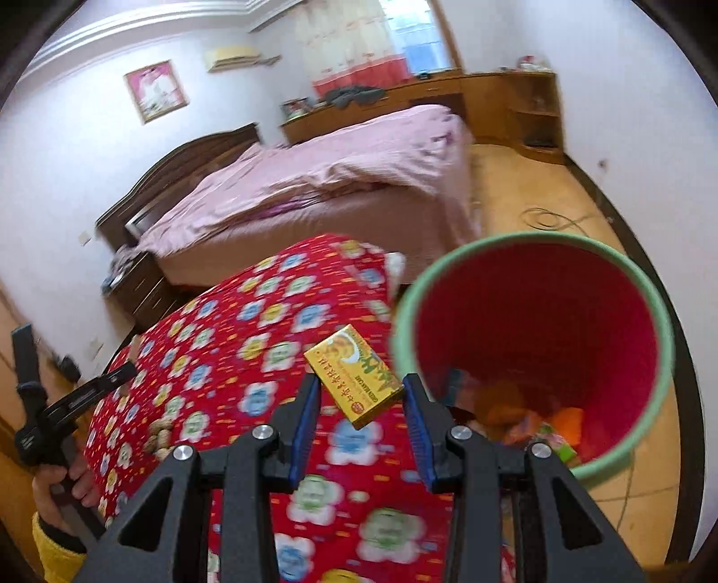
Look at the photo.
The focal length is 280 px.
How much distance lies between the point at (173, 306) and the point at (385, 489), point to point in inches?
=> 80.7 inches
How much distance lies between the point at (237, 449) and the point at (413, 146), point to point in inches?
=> 36.3 inches
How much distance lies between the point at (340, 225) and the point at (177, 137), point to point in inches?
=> 89.4 inches
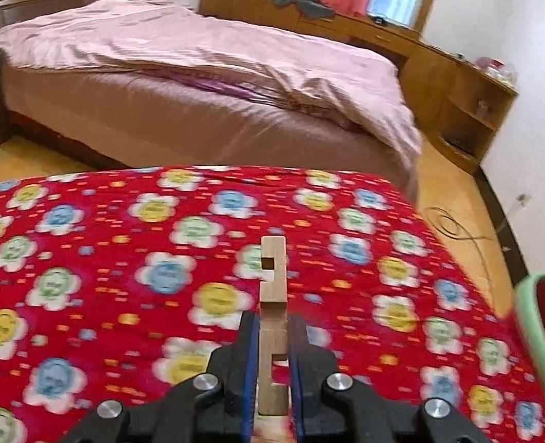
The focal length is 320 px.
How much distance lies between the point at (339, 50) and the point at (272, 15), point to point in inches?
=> 57.0 inches
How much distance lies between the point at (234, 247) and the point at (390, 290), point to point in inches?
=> 5.3 inches
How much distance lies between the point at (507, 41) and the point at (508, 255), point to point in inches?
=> 81.6 inches
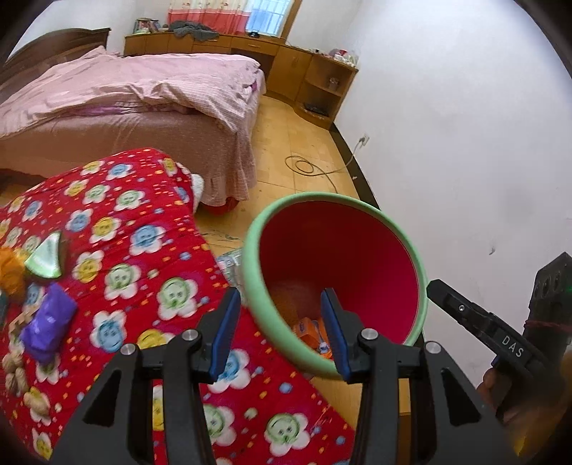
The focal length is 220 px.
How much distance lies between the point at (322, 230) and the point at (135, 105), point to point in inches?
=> 31.4 inches
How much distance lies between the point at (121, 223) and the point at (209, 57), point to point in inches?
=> 78.0 inches
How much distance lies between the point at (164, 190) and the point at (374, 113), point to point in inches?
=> 65.7 inches
